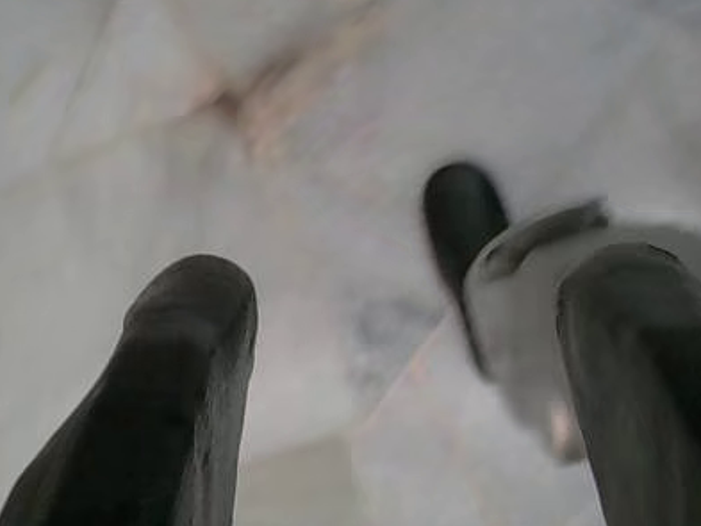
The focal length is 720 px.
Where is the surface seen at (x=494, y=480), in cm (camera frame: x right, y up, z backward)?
(12.8, -19.4, -63.5)

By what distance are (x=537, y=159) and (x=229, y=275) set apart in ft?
1.720

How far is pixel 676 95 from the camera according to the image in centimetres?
57.4

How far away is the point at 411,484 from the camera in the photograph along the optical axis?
639mm

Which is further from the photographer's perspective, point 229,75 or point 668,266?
point 229,75

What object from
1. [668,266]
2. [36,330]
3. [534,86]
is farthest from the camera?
[36,330]

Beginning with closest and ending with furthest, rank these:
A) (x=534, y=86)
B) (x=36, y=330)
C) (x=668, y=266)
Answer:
(x=668, y=266) < (x=534, y=86) < (x=36, y=330)

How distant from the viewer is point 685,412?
68 millimetres

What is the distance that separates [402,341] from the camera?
0.616 metres

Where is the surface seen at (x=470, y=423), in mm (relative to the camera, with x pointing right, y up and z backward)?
(105, -141, -626)

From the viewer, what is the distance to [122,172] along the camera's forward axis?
0.607 m

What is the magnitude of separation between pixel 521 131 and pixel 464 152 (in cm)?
4.9

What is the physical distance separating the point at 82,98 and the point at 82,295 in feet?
0.556

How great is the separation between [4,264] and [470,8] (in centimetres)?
45.4

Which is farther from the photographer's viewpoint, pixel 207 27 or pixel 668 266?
pixel 207 27

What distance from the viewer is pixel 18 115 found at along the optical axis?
23.68 inches

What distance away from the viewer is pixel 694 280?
0.292 ft

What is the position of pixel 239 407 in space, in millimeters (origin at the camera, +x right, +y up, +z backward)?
(-15, -19, -95)

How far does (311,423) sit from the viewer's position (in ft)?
2.083

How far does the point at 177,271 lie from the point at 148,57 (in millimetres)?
537

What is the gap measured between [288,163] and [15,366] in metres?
0.313

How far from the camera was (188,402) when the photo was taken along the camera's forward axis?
67mm

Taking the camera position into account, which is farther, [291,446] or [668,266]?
[291,446]
